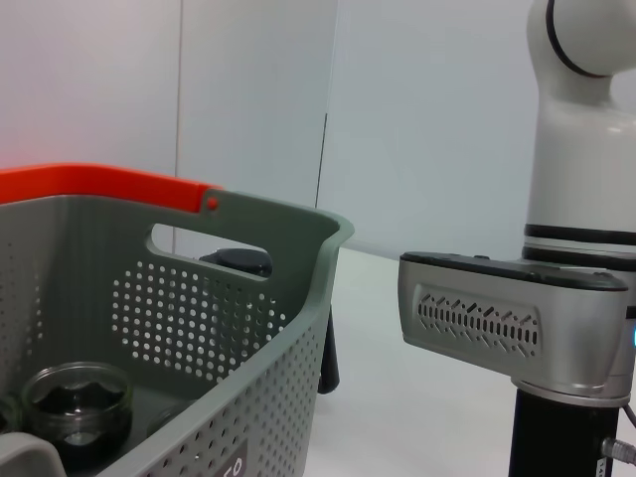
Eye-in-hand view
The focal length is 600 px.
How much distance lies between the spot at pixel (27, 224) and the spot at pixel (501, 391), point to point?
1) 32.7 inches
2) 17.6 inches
2) 17.6 inches
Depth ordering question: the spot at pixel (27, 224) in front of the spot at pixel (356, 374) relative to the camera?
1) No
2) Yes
2) Yes
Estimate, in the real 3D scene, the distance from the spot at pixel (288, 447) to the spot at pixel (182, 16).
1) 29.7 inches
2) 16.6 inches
2) 16.6 inches
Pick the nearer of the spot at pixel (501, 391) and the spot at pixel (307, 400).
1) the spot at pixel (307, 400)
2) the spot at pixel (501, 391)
1) the spot at pixel (307, 400)
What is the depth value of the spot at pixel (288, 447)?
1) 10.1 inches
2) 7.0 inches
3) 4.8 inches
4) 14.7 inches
4) 14.7 inches
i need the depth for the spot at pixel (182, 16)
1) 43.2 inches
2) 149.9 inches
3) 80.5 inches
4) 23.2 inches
4) 23.2 inches
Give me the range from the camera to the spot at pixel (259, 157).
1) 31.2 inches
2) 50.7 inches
1) 31.2 inches
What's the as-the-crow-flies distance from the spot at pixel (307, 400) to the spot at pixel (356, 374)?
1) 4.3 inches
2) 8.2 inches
2) 8.2 inches
